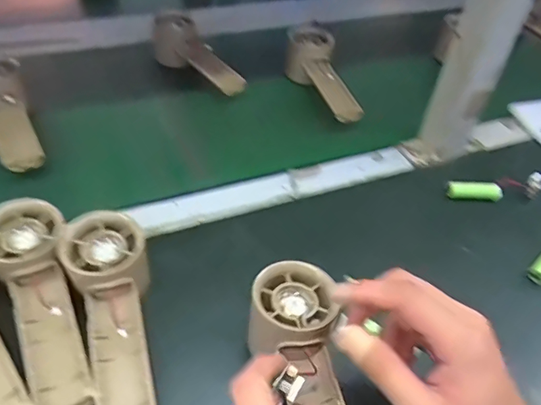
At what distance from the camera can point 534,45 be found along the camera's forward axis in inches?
28.71

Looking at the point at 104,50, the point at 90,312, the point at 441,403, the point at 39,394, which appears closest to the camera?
the point at 441,403

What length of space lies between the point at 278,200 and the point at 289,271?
0.140 metres

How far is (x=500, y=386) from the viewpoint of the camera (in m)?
0.234

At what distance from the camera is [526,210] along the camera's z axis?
463 mm

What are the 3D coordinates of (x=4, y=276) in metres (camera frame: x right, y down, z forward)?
(-0.190, 0.053, 0.326)

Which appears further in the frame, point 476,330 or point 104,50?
point 104,50

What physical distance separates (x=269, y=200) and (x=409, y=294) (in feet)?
0.732

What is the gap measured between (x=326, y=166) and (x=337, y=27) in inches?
8.78

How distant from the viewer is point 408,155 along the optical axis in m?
0.504

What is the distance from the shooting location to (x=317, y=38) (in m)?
0.580

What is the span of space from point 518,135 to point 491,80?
155 mm

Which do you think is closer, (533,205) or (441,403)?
(441,403)

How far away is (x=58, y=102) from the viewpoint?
58.8 cm

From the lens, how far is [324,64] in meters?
0.574

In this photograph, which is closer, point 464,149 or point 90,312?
point 90,312

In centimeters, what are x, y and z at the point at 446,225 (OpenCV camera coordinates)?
(17.4, 2.3, 45.1)

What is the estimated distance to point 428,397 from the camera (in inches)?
9.37

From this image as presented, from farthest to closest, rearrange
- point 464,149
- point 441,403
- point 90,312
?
1. point 464,149
2. point 90,312
3. point 441,403

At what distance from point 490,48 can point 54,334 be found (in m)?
0.431

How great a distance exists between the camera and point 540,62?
0.769 metres

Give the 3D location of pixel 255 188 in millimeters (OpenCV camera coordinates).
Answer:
(-15, -14, 460)

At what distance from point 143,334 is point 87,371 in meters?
0.039
